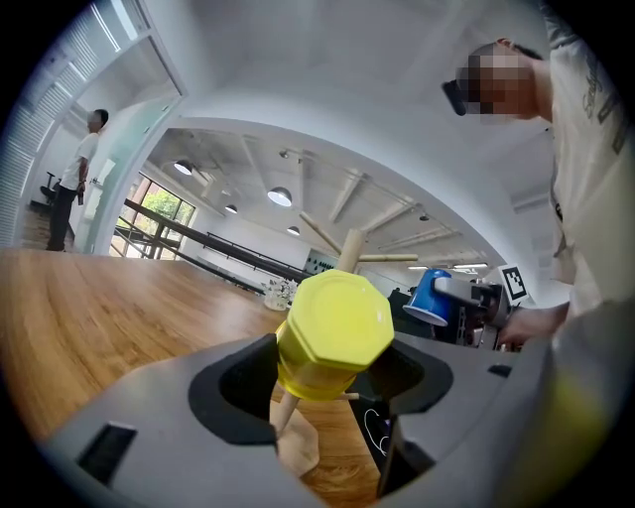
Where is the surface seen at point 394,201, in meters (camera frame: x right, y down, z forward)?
(2.178, -1.553, 3.931)

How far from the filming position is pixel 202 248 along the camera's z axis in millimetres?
6092

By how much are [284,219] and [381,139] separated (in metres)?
5.902

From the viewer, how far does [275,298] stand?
75.0 centimetres

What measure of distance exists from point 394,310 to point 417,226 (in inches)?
179.41

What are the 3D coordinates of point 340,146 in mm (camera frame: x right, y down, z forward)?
(197, -986, 1169)

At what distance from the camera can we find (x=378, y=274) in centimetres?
689.7

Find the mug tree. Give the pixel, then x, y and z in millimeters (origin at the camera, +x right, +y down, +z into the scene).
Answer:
(347, 254), at (31, -1, 160)

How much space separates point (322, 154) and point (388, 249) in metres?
6.164

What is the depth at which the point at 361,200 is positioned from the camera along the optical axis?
4.528 metres

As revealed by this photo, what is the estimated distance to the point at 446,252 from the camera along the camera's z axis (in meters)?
4.500

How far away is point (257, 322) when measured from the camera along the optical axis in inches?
21.52

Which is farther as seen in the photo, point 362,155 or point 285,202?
point 285,202

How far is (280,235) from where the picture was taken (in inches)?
268.80

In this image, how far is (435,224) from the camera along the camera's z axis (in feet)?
12.451

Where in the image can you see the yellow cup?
(331, 336)

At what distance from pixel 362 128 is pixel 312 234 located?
5.685 meters

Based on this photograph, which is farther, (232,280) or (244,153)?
(244,153)

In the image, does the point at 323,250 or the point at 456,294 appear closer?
the point at 456,294
